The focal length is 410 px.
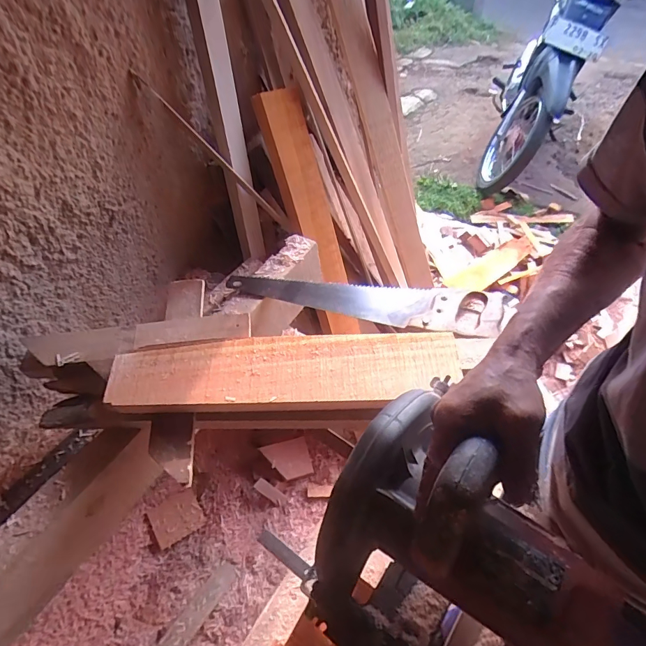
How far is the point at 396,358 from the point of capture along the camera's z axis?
2.035ft

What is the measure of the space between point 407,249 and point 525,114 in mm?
1450

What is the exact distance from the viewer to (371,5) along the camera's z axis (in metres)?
1.020

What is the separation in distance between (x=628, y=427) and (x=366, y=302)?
1.641ft

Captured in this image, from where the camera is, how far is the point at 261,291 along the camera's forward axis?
791 millimetres

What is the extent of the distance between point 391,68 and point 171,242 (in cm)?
69.1

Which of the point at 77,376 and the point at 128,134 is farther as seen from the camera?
the point at 128,134

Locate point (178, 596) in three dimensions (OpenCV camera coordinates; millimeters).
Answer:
(-369, 700, 1063)

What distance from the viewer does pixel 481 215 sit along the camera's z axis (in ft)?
7.148

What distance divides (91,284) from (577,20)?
2336 mm

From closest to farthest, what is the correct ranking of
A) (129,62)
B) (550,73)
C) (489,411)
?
(489,411) < (129,62) < (550,73)

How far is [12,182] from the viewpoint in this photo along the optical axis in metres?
0.619

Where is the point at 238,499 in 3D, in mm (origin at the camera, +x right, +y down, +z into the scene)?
(-248, 517, 1213)

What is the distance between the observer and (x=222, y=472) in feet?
4.153

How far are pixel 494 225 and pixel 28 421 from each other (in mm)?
1999

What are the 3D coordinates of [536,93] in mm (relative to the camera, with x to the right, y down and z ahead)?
(1081, -1162, 2103)

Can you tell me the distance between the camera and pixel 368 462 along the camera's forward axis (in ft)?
1.145

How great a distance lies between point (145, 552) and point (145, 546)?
0.051 ft

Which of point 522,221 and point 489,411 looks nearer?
point 489,411

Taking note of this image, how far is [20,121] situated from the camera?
59.8cm

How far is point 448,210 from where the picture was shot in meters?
2.245

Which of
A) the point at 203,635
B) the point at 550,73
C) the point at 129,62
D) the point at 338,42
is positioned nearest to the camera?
the point at 129,62

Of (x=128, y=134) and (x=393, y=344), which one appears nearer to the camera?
(x=393, y=344)
